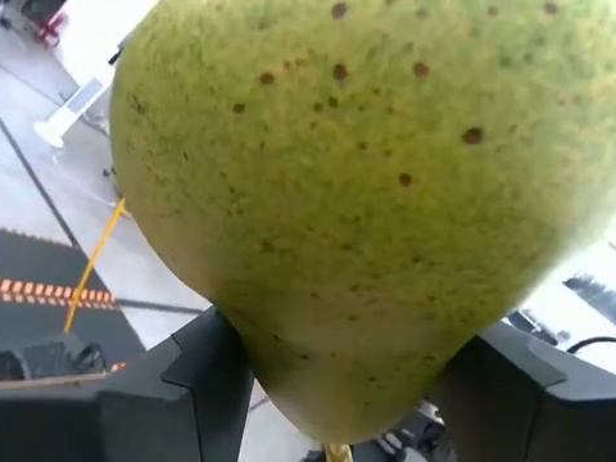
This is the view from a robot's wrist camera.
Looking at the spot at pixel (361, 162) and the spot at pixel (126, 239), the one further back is the spot at pixel (126, 239).
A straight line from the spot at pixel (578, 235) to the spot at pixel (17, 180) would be 3.544 m long.
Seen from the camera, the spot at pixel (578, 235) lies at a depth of 0.053 m.
